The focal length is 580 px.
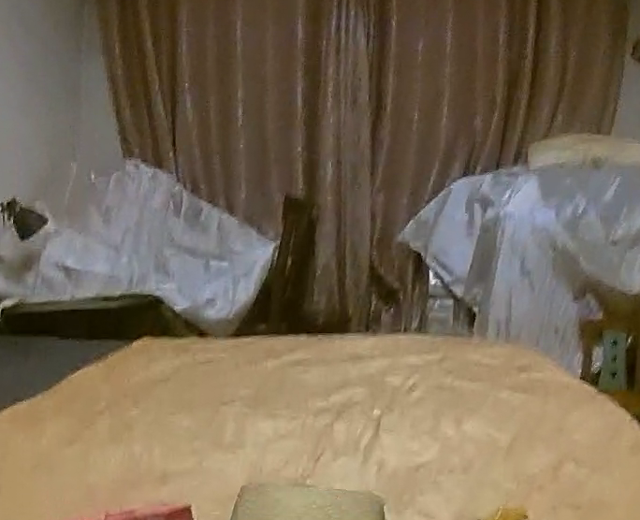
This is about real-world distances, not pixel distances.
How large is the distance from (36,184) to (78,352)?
1.374 meters

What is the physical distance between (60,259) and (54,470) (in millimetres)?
1559

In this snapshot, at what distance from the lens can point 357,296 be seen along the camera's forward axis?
2.653m

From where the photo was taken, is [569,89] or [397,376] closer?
[397,376]

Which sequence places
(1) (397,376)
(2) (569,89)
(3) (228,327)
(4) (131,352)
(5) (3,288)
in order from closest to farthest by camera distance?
(1) (397,376), (4) (131,352), (5) (3,288), (3) (228,327), (2) (569,89)

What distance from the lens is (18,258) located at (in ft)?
6.384

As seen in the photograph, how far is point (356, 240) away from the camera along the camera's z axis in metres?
2.638

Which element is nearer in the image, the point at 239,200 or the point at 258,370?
the point at 258,370

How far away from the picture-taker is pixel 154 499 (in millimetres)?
549

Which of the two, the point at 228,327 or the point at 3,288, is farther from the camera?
the point at 228,327

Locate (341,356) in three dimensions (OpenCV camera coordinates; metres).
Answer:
(0.049, 0.216, 1.268)

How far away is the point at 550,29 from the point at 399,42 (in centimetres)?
77.4

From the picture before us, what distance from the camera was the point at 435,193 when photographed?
8.705 feet

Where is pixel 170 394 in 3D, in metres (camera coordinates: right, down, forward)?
(-0.266, 0.232, 0.976)

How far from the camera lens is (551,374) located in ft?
3.606

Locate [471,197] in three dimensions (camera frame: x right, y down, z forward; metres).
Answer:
(0.624, -0.280, 2.352)

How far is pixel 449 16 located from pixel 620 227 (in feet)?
4.473

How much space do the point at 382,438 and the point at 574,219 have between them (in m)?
1.515

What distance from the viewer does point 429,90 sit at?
2636 mm

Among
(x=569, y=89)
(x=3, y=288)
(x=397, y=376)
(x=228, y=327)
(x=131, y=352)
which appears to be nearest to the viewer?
(x=397, y=376)

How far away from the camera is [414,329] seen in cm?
237.5

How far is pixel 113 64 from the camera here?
2.777 metres

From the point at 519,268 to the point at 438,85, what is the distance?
43.52 inches
